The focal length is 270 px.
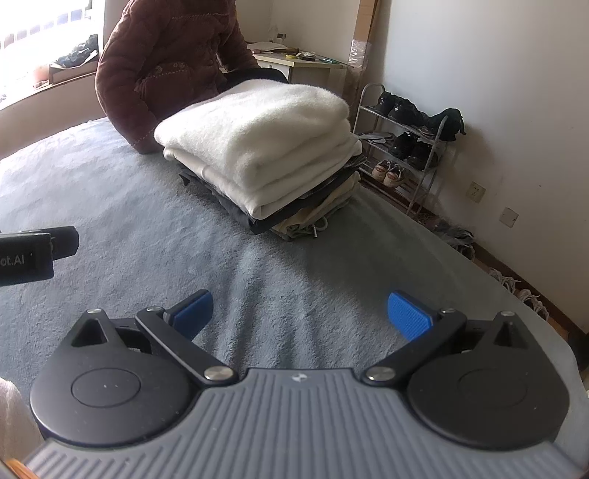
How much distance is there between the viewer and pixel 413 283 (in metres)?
0.401

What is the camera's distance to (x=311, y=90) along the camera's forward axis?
1.382ft

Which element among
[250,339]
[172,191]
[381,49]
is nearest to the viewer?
[250,339]

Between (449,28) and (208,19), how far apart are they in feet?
3.894

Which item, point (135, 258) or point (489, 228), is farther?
point (489, 228)

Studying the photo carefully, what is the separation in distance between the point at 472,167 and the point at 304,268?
126.1 centimetres

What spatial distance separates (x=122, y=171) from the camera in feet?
1.762

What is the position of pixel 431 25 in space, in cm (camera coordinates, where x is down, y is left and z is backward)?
(-113.7, -70.8, -102.9)

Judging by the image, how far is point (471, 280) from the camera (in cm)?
42.2

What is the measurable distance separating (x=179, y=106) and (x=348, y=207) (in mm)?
541

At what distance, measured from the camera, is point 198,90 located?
689 millimetres

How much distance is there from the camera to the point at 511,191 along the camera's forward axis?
1064 mm

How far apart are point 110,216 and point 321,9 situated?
6.592 ft

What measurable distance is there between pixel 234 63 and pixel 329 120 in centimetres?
79.0

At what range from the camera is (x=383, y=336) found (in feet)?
1.062

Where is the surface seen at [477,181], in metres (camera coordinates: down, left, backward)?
(-0.287, -0.924, -1.196)

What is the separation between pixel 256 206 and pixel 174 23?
609mm

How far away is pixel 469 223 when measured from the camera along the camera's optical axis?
131.3 cm

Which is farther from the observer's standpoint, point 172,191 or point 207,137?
point 172,191

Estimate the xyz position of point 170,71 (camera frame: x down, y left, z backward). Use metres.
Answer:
(-0.453, 0.353, -0.597)

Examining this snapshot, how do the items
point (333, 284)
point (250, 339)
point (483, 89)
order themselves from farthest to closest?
1. point (483, 89)
2. point (333, 284)
3. point (250, 339)

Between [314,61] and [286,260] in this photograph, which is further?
[314,61]

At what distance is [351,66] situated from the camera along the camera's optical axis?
1.520 meters
